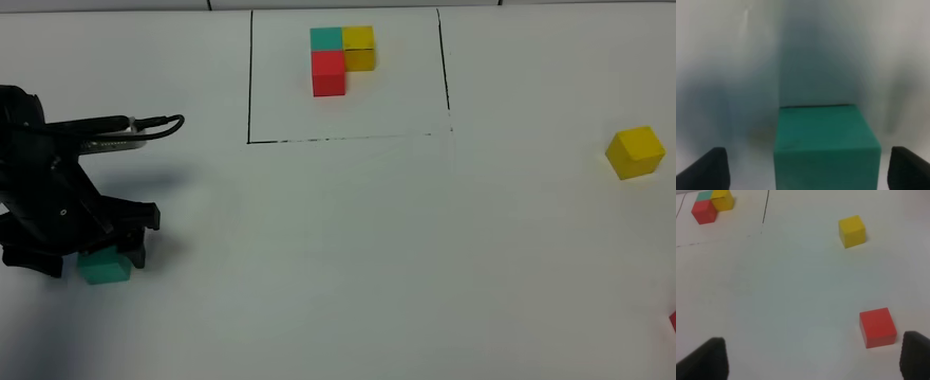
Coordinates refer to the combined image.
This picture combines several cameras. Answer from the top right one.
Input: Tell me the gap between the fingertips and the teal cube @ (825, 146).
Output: About 3cm
